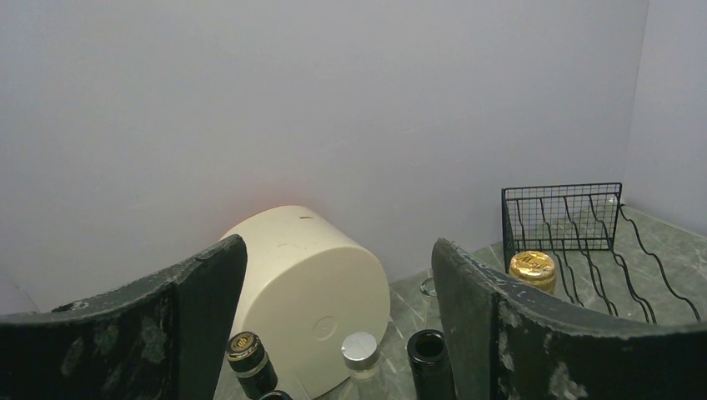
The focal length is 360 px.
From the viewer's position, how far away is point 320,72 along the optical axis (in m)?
0.559

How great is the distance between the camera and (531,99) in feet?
2.258

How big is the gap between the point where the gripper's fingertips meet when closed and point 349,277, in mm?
343

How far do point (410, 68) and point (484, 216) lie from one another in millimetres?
348

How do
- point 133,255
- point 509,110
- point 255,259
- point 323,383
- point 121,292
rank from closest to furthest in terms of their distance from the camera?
point 121,292 → point 255,259 → point 323,383 → point 133,255 → point 509,110

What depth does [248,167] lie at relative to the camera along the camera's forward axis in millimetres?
579

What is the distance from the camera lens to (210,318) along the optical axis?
0.363 ft

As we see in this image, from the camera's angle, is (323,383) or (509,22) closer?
(323,383)

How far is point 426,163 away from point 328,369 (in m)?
0.388

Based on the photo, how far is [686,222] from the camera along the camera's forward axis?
0.742 meters

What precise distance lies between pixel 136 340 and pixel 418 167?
0.625m

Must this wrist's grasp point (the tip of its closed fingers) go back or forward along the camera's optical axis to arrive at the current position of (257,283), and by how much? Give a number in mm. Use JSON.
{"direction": "forward", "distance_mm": 279}

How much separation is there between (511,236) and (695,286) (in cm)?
28.6

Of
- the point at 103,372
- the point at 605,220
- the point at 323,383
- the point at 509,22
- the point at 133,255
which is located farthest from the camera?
the point at 605,220

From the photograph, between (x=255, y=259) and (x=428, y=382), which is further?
(x=255, y=259)

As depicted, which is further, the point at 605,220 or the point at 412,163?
the point at 605,220

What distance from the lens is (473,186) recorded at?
2.364 feet

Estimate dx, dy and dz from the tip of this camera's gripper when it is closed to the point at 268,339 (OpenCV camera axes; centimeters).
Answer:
(-9.6, 15.1, 28.9)

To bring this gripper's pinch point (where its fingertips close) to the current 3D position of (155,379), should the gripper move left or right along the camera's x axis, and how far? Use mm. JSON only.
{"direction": "left", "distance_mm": 38}

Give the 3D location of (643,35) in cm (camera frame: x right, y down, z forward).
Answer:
(58.0, -33.3, 71.0)

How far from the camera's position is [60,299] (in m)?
0.541

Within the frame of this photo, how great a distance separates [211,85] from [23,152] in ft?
0.872

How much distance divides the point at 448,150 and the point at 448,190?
8.1 cm

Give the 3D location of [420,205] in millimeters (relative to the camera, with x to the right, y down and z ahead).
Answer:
(132, 6, 700)

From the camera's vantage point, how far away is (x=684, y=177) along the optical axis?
718 mm

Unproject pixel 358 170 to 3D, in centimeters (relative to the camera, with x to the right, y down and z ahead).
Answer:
(1.2, -5.6, 63.6)

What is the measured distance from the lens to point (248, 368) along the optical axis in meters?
0.284
